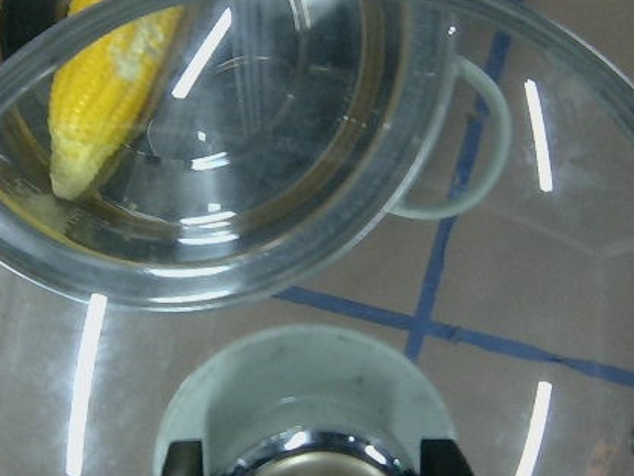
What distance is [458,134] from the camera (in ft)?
1.340

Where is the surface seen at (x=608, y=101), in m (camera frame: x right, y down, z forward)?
(0.083, -0.039, 0.206)

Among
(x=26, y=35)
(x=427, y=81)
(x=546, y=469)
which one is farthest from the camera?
(x=546, y=469)

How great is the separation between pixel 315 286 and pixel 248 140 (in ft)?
0.445

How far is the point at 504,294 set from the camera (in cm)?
43.7

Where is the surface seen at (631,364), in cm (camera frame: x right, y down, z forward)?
(18.3, 7.3, 42.6)

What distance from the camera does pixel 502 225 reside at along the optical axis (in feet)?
1.390

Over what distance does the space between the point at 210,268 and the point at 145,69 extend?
0.092 m

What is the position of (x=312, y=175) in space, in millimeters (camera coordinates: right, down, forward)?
(-2, -28, 315)

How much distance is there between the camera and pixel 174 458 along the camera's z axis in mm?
143

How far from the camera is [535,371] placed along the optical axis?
0.444m

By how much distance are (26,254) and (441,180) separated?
23.6 cm

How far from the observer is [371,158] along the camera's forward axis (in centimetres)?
30.9

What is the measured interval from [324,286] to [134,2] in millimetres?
267

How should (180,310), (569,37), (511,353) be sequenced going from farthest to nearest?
1. (511,353)
2. (180,310)
3. (569,37)

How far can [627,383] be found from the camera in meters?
0.428

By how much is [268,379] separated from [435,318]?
11.32 inches

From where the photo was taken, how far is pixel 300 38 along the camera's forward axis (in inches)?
12.11

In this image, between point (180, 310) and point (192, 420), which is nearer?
point (192, 420)

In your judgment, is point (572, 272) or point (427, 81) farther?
point (572, 272)

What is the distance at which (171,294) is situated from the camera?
0.313m

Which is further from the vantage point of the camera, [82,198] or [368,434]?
[82,198]

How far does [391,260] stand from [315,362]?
268 millimetres
